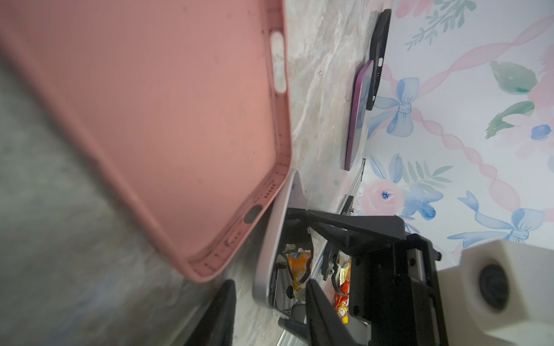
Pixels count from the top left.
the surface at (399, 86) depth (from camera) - 0.539 m
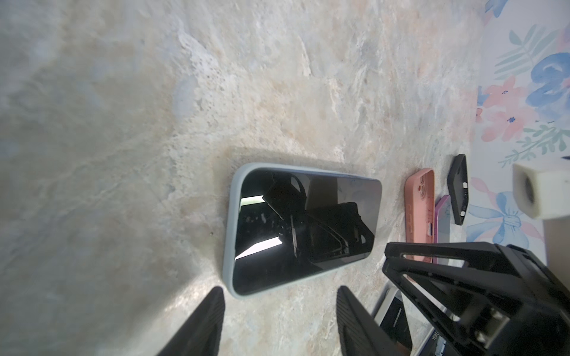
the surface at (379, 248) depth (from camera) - 0.232 m
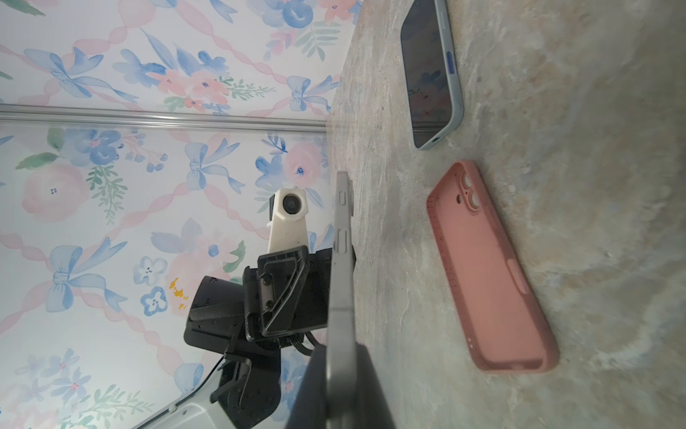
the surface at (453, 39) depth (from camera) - 0.249 m
